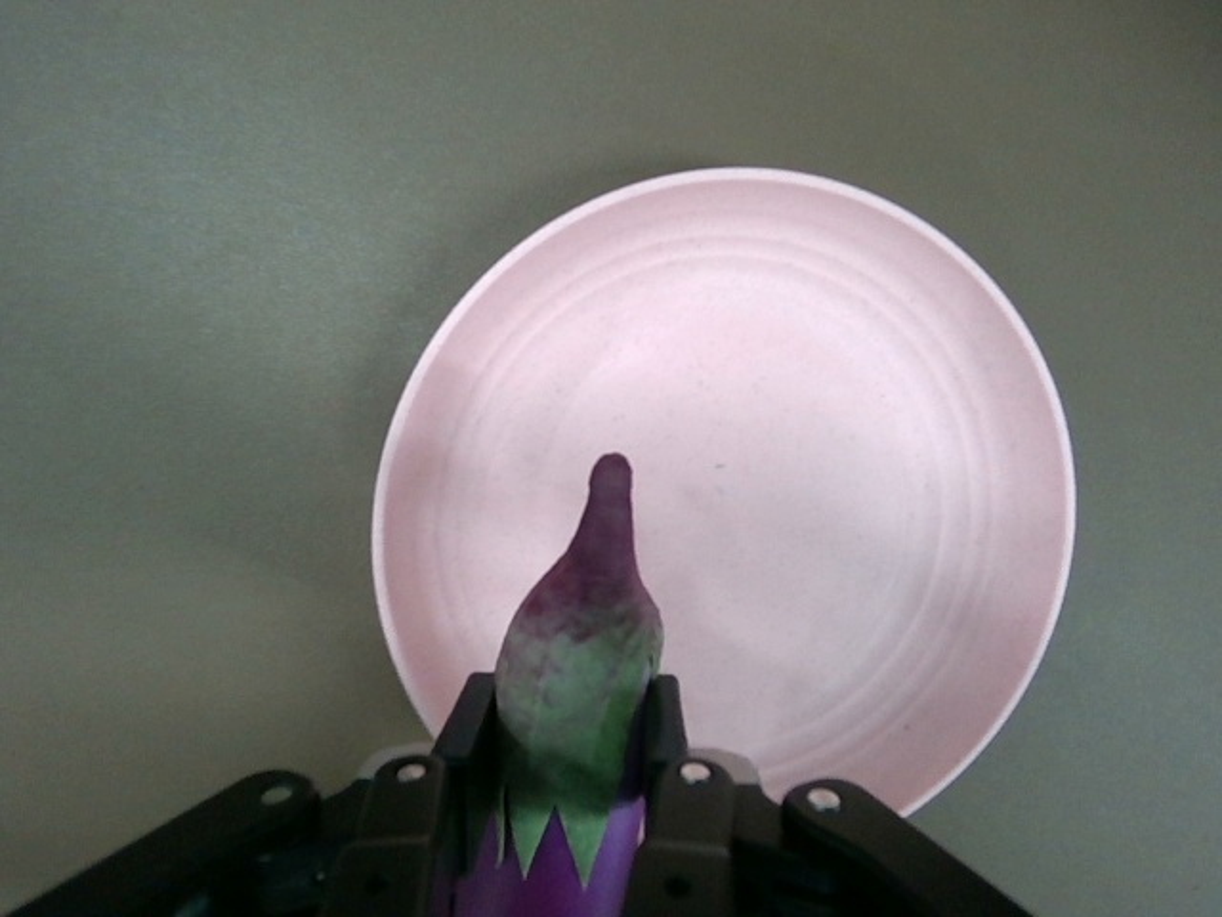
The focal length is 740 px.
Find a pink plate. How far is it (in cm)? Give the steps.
Position in the image: (825, 396)
Edge pixels: (397, 409), (1072, 538)
Span in the image = √((1072 − 397)² + (538 − 409)²) = 687 px
Physical span ≈ 19.3 cm
Depth = focal length × physical span / span in the image = 740 × 19.3 / 687 = 20.8 cm
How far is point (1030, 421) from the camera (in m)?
0.214
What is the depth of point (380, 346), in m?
0.211
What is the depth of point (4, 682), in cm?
20.8
